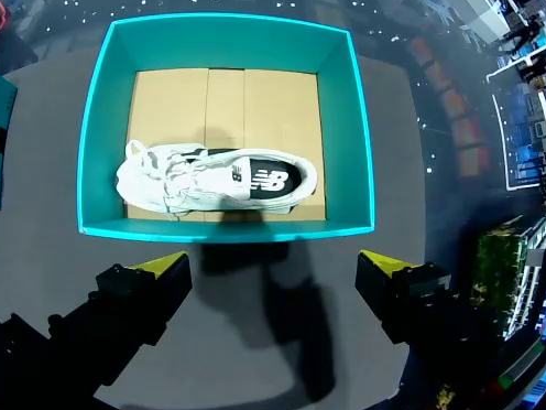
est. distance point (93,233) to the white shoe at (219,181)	17.1 cm
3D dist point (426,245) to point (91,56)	89.0 cm
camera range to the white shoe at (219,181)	27.8 cm
